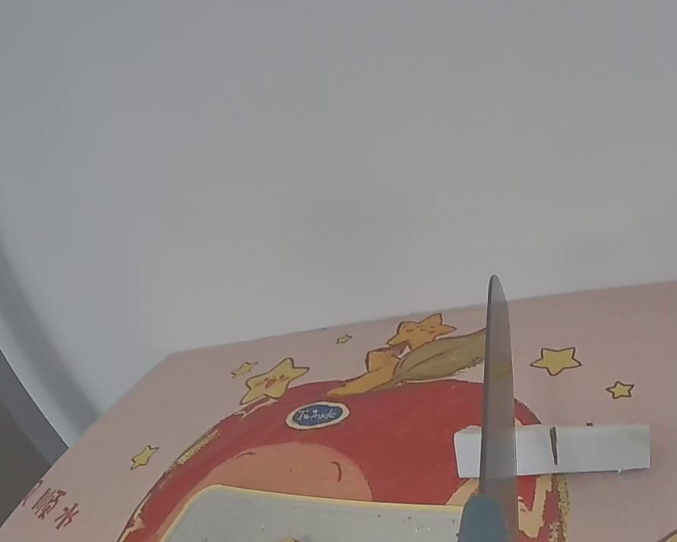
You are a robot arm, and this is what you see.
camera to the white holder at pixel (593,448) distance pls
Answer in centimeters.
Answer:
16.7 centimeters.
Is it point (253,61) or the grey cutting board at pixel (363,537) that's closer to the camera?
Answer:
The grey cutting board at pixel (363,537).
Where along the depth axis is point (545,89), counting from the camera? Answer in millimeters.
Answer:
330 millimeters.
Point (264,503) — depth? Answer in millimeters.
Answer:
264 millimeters.
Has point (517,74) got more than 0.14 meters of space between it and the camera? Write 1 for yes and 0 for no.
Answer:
1
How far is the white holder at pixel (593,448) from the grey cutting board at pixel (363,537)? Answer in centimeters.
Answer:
14.4 centimeters.
